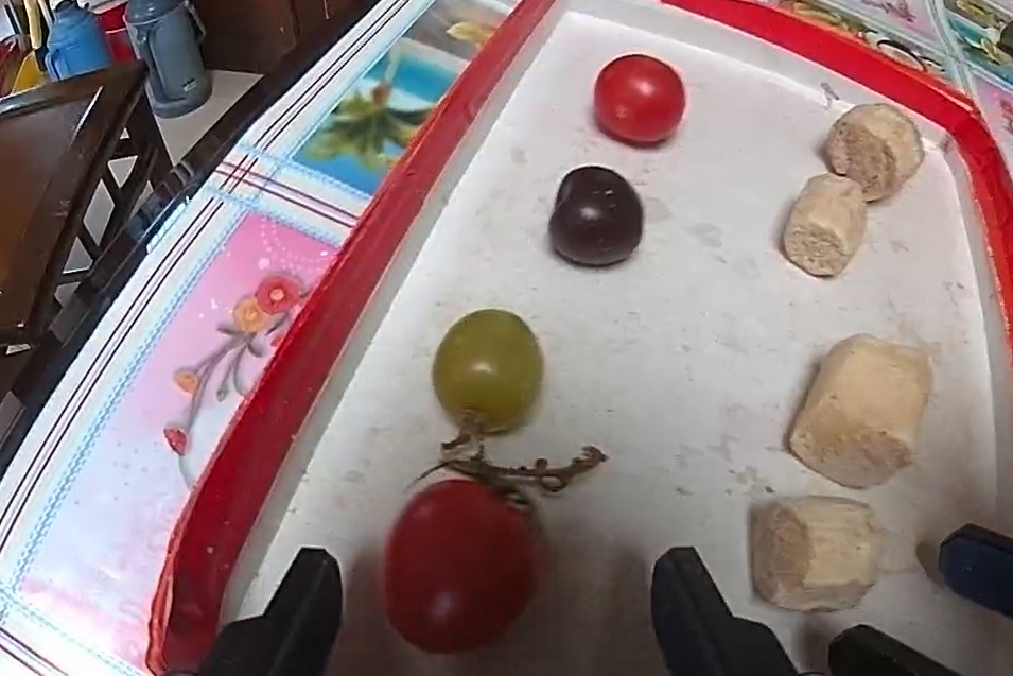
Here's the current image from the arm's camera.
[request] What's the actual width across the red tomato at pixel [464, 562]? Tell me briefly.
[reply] roughly 2.9 cm
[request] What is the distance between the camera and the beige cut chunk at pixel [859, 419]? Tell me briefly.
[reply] Somewhere near 13.2 cm.
